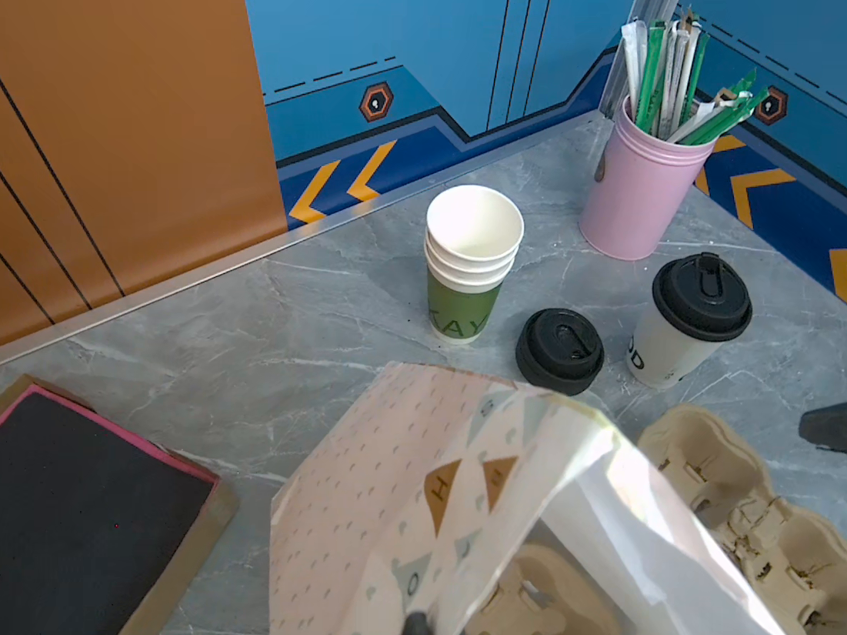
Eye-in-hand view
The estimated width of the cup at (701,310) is 0.082 m.
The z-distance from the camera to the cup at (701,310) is 0.462 m.
